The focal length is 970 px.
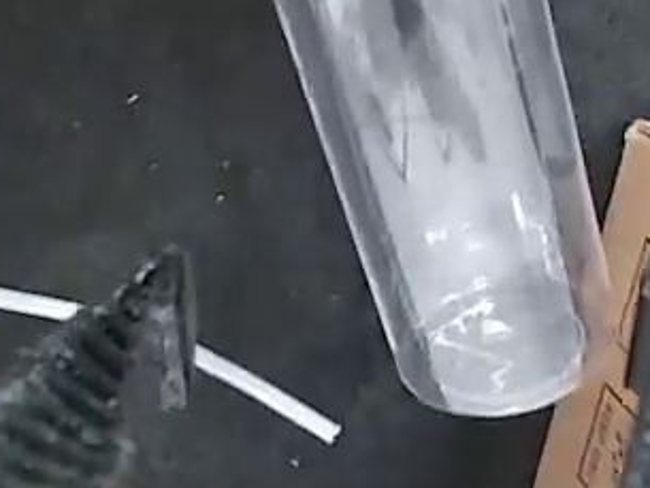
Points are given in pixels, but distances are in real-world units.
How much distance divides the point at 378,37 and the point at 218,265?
63 mm

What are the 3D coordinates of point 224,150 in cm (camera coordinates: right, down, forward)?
(-1.9, -1.8, 18.0)

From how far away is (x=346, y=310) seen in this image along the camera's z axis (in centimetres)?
20.0

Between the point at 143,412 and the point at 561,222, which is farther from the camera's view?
the point at 561,222

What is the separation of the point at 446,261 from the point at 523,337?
0.063 ft

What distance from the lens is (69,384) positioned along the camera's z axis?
4.08 inches

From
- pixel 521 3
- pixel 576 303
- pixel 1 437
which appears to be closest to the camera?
pixel 1 437

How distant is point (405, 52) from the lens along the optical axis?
0.480 ft

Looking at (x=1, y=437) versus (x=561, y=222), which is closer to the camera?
(x=1, y=437)

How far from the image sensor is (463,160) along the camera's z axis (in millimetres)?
155

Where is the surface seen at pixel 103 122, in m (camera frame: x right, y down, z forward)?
(-0.040, -0.022, 0.173)

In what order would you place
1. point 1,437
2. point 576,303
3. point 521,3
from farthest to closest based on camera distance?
point 576,303 > point 521,3 > point 1,437

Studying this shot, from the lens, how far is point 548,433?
0.222 meters

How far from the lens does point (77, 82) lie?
169 mm

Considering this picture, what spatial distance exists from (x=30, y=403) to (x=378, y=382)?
0.116 metres

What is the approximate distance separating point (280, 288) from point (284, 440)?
35 millimetres

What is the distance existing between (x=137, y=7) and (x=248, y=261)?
0.054 m

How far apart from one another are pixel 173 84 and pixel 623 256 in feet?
0.311

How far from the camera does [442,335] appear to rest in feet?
0.558

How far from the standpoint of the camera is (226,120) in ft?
0.585

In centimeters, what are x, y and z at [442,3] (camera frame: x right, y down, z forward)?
(1.8, -3.6, 14.4)

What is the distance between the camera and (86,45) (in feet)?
0.548

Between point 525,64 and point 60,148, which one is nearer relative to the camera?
point 525,64
